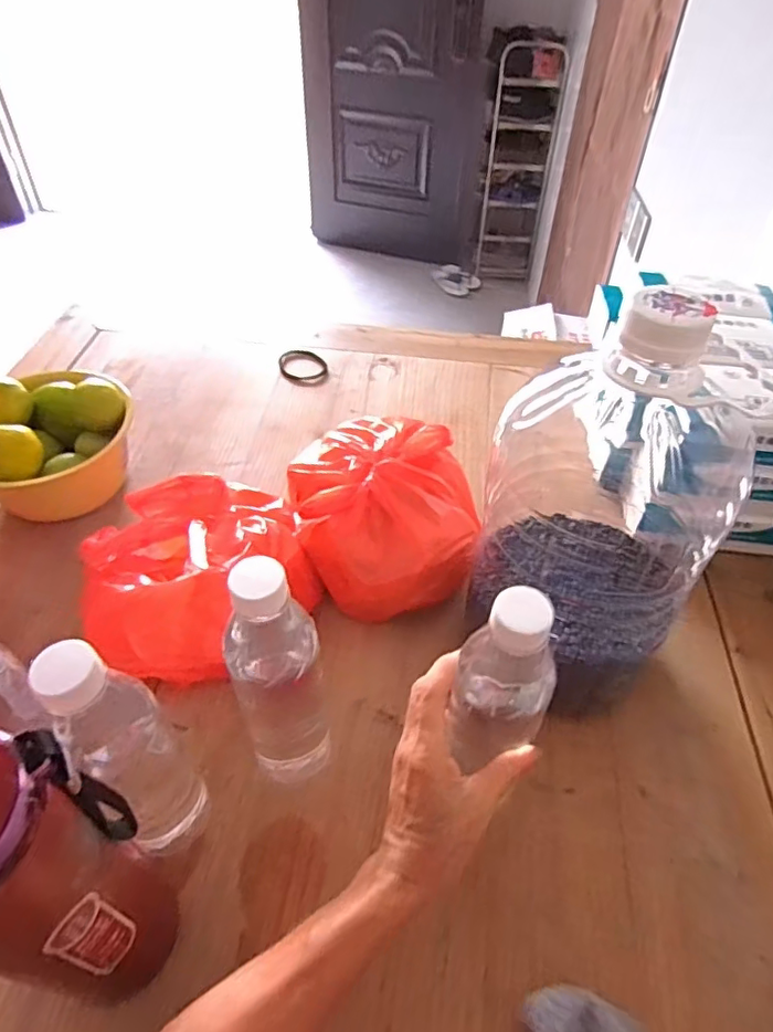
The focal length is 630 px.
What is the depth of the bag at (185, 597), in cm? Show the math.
Opposite edges: (82, 589), (322, 591)
Real span ≈ 22.4 cm
Apparent span = √((322 - 82)² + (591 - 589)²) = 240 px
Depth = focal length × real span / apparent span = 630 × 22.4 / 240 = 58.8 cm
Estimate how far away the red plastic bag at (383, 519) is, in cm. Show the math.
Opposite edges: (355, 419), (418, 610)
Real span ≈ 19.9 cm
Apparent span = √((418 - 355)² + (610 - 419)²) = 201 px
Depth = focal length × real span / apparent span = 630 × 19.9 / 201 = 62.4 cm
